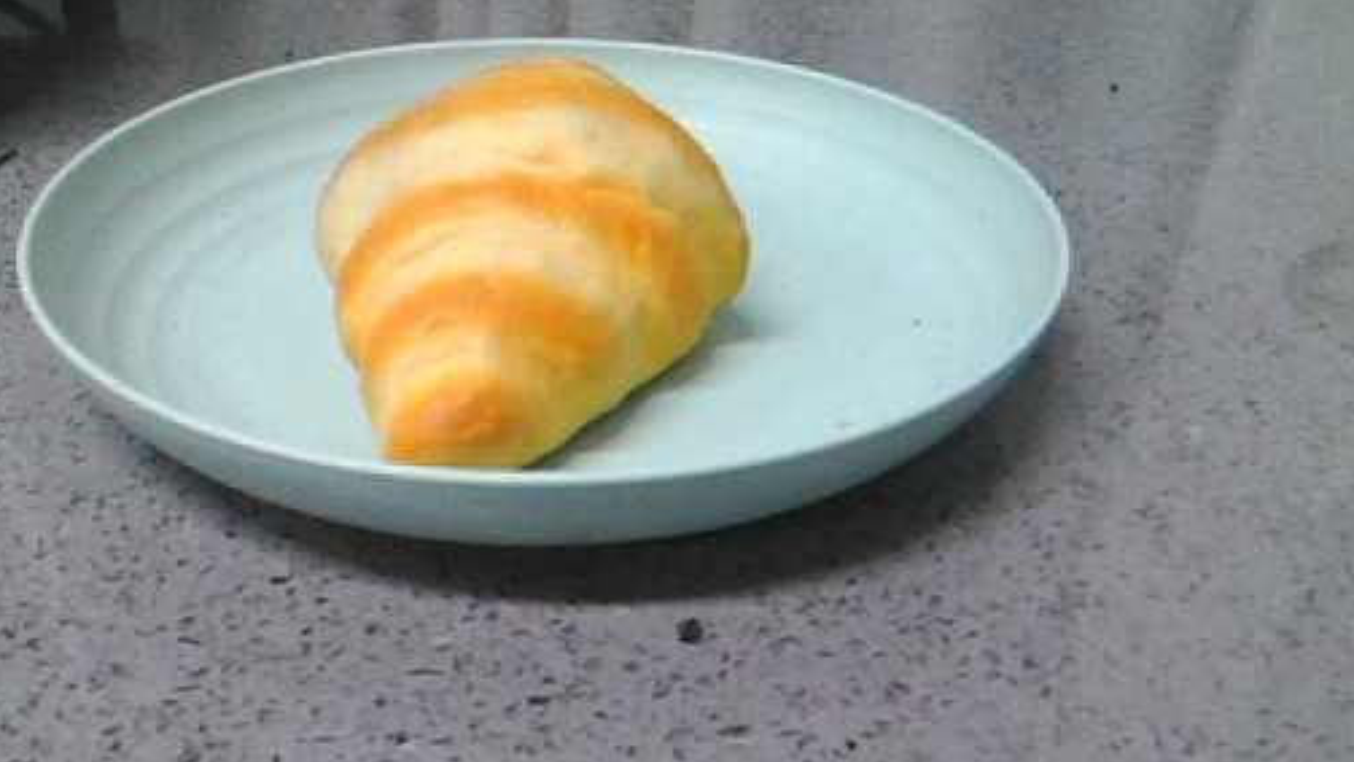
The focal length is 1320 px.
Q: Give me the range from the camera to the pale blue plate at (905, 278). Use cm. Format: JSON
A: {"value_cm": 29.1}
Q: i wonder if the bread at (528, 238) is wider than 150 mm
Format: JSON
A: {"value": false}
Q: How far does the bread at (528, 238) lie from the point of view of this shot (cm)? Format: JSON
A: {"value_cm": 22.8}
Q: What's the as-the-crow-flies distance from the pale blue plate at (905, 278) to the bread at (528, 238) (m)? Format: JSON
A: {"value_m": 0.102}
